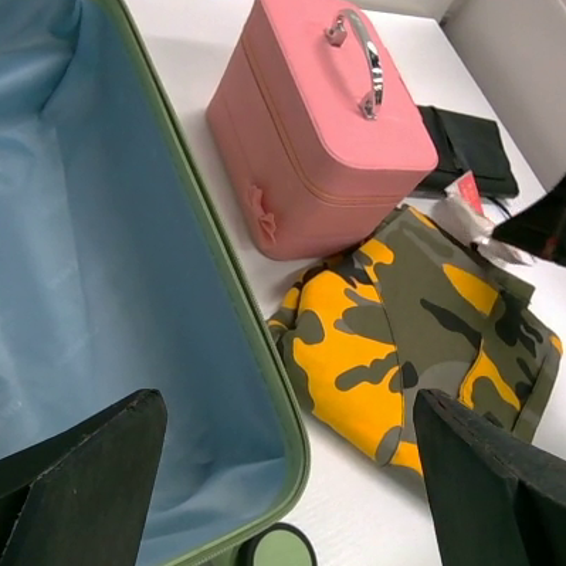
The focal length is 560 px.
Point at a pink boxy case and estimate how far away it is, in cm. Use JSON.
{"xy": [325, 145], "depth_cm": 40.8}
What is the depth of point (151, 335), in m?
0.40
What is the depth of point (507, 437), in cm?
10.5
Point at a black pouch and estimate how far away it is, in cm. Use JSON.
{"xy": [467, 139], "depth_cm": 71.0}
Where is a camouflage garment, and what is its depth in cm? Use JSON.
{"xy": [404, 315], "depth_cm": 52.0}
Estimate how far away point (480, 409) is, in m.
0.52
